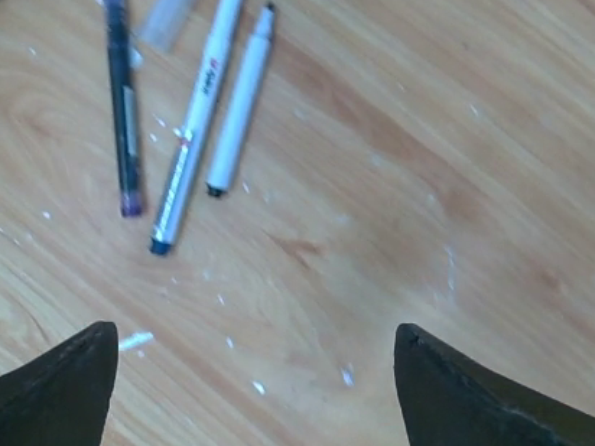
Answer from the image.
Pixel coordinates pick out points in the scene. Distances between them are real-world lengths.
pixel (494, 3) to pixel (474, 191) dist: 7.7 centimeters
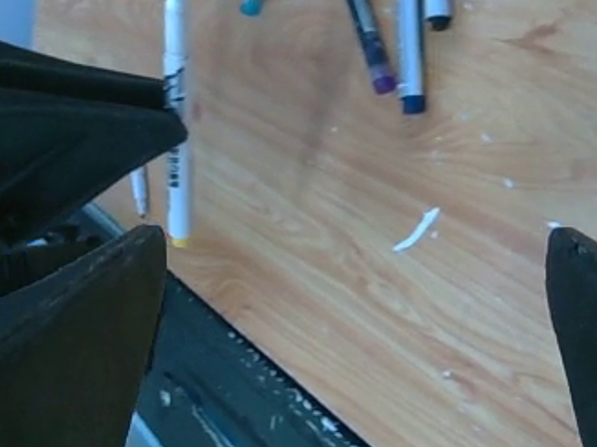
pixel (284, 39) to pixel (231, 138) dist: 7.7 centimeters
